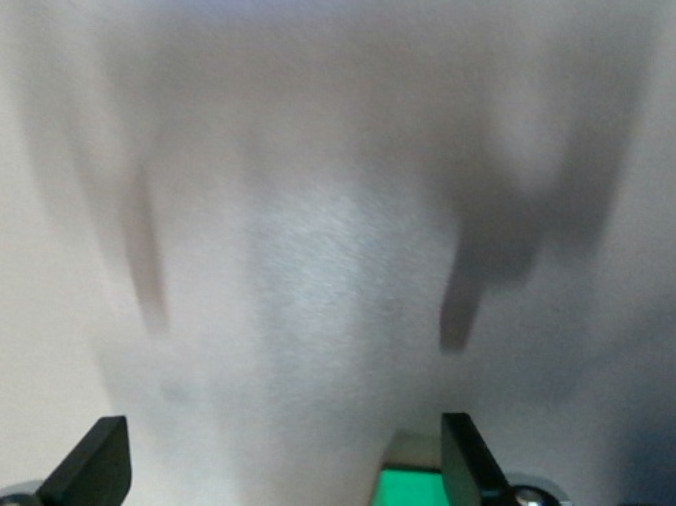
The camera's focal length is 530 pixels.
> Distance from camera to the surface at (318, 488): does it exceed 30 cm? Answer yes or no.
no
